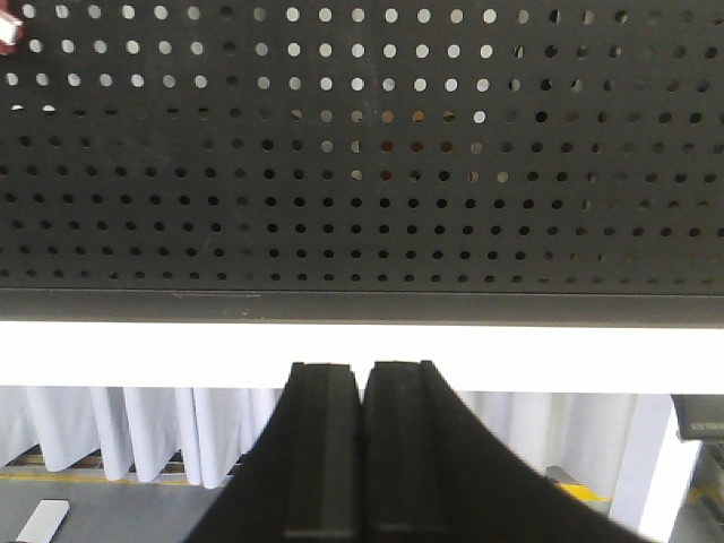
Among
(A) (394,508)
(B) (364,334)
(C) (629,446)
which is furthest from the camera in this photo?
(C) (629,446)

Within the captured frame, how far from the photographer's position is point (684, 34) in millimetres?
275

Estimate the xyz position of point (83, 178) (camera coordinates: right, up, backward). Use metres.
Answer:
(-0.151, 0.041, -0.306)

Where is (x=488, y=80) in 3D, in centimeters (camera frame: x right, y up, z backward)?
(6.4, 8.7, -28.4)

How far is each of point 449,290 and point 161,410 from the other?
109.9cm

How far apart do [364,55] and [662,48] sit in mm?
146

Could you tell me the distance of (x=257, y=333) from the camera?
342mm

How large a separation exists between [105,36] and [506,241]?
0.771 feet

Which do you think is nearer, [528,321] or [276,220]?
[276,220]

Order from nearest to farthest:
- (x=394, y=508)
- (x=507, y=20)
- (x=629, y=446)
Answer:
(x=394, y=508) → (x=507, y=20) → (x=629, y=446)

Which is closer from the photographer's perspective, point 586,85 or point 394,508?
point 394,508

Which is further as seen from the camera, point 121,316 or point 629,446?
point 629,446

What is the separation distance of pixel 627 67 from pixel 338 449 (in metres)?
0.269

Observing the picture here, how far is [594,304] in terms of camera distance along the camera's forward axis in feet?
1.108

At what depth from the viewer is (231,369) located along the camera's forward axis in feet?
1.086

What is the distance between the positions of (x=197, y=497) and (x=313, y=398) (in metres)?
1.352

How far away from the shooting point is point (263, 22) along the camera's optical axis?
27.4 cm

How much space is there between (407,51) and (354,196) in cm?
8.0

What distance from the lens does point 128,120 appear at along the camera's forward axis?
294 mm

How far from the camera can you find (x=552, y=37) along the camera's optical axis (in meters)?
0.276

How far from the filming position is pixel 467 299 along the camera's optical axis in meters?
0.337

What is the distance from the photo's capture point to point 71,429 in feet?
4.279

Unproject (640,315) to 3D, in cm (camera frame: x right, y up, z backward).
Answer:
(16.9, -3.8, -34.1)
